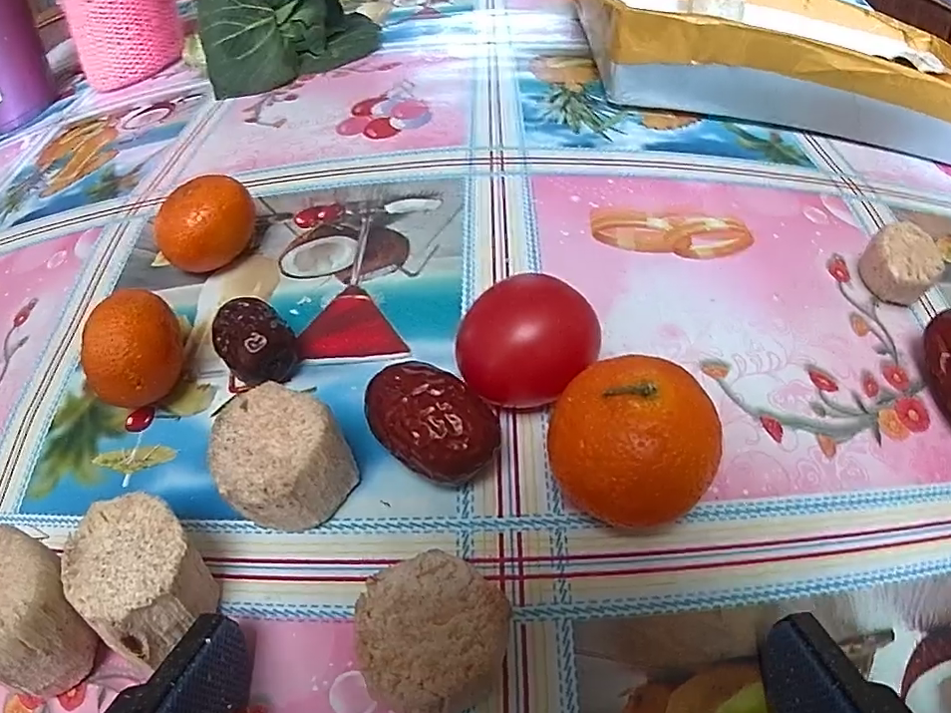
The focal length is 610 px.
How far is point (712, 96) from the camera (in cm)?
22.3
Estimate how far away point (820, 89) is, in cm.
21.0
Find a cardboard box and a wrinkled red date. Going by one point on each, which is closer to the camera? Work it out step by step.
Cardboard box: pixel (679, 35), depth ≈ 19.9 cm
Wrinkled red date: pixel (436, 427), depth ≈ 12.3 cm
Compare the depths: 12.3 < 19.9
Answer: wrinkled red date
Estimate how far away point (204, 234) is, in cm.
16.1
